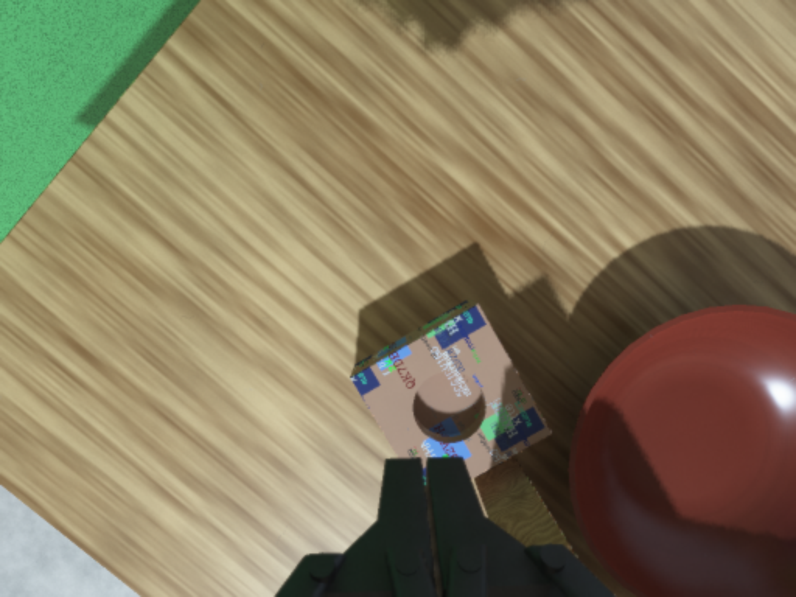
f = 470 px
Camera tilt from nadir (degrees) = 4 degrees
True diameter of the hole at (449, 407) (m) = 0.036 meters
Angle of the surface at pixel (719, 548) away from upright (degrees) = 53 degrees
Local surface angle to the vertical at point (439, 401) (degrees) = 90 degrees
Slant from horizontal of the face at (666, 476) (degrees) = 0 degrees
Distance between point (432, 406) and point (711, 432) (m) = 0.156 meters
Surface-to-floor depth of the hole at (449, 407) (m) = 0.012 meters
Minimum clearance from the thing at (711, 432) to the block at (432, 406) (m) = 0.009 meters
